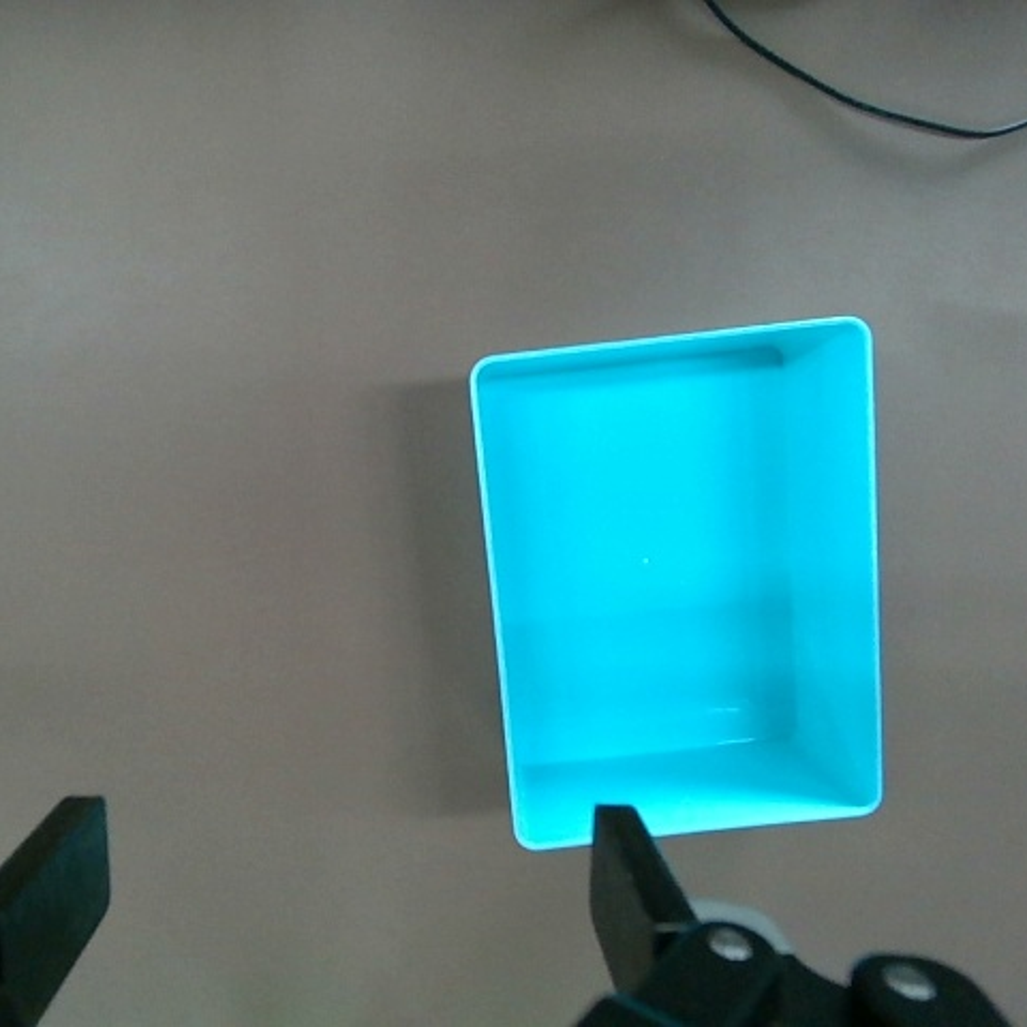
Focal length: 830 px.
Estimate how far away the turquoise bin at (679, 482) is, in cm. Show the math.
Physical size ≈ 25.5 cm
Edge pixels: (493, 602), (877, 565)
Apparent size = √((877 − 493)² + (602 − 565)²) = 386 px
Distance = focal length × physical size ÷ apparent size = 830 × 25.5 ÷ 386 = 54.8 cm
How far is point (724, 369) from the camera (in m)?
0.592
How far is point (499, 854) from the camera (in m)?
0.651
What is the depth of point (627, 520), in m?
0.609
